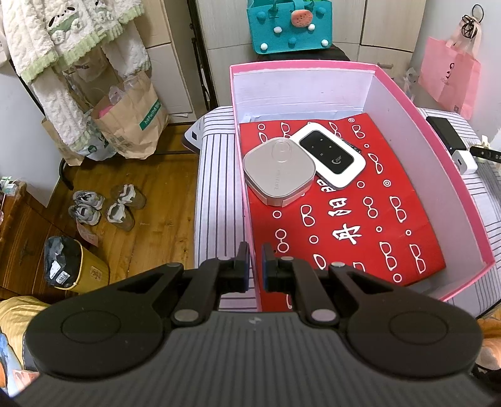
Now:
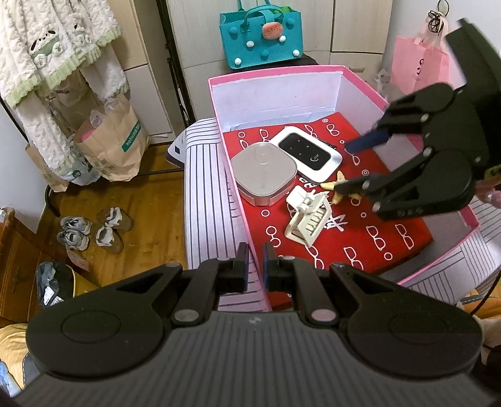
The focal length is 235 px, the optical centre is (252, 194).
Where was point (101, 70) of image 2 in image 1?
[122, 47]
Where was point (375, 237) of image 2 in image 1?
[387, 255]
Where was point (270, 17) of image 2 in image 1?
[300, 4]
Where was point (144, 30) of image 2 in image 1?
[168, 9]
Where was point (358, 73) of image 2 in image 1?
[387, 71]
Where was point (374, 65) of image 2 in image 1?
[402, 63]
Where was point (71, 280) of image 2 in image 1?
[79, 256]
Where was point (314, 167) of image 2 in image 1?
[335, 169]
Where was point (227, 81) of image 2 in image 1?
[250, 70]
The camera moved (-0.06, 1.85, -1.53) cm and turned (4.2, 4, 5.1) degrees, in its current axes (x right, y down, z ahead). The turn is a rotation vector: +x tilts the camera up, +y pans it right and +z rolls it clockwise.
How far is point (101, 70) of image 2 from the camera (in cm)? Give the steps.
In image 1: (122, 47)
Lens distortion: too large to triangulate
Depth by eye ≈ 76.8 cm
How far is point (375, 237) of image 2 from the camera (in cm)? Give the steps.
In image 1: (387, 255)
Lens distortion: too large to triangulate
Depth by eye ≈ 22.6 cm
